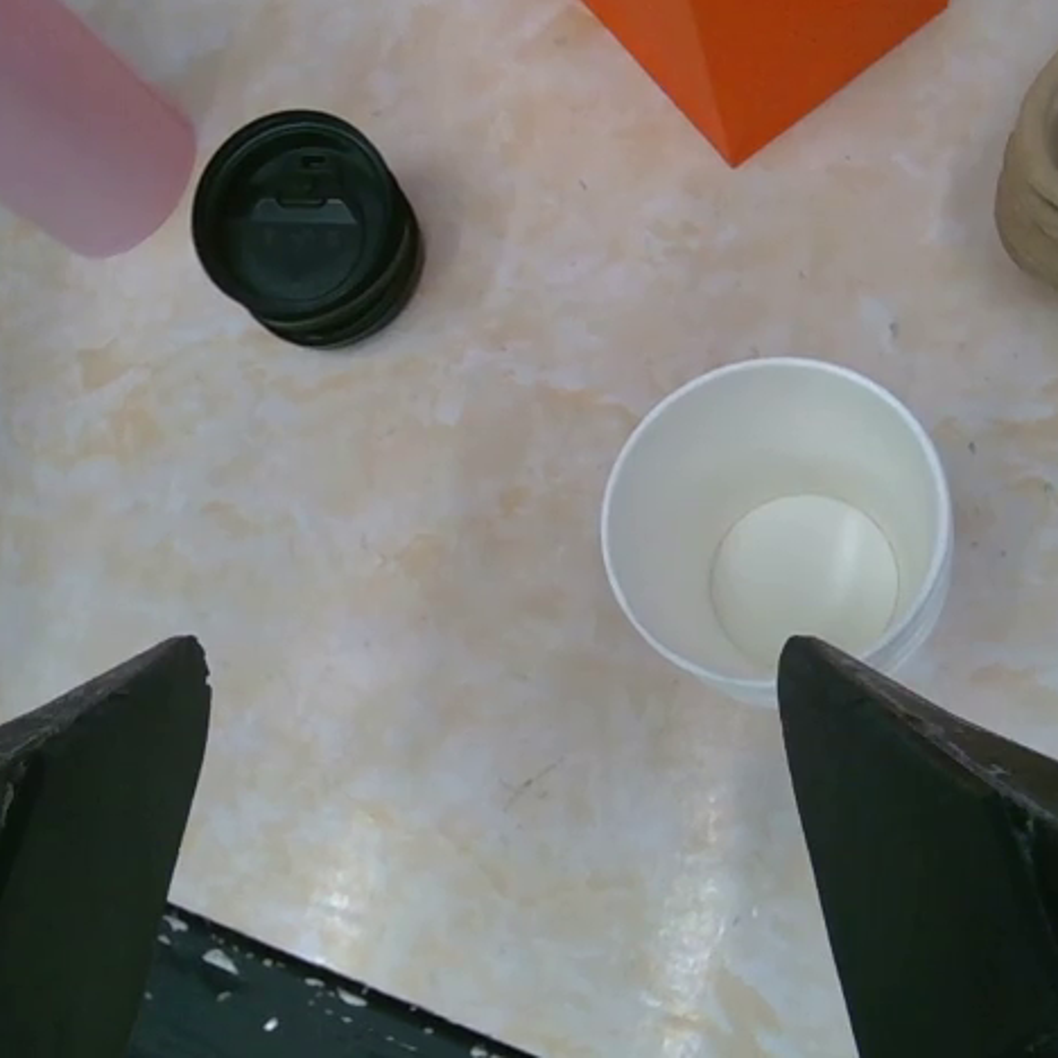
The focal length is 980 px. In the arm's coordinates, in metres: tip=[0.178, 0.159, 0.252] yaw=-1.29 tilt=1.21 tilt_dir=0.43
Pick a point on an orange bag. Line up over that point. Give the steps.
Orange bag: at (758, 30)
Where the gripper would land: (737, 761)
Error right in the image ≈ 0.038 m
Error up in the image ≈ 0.257 m
Image right, in the arm's axes = (cos(yaw), sin(yaw)) = (cos(-1.29), sin(-1.29)) = (0.277, -0.961)
Image up, in the arm's axes = (-sin(yaw), cos(yaw)) = (0.961, 0.277)
Move = error right × image right + error up × image up = 0.038 × (0.277, -0.961) + 0.257 × (0.961, 0.277) = (0.258, 0.035) m
Goal = tip + move = (0.178, 0.159) + (0.258, 0.035) = (0.436, 0.194) m
Distance to move = √(0.258² + 0.035²) = 0.260 m
Lined up to begin with (within 0.02 m)? 0.260 ≥ 0.02, so no
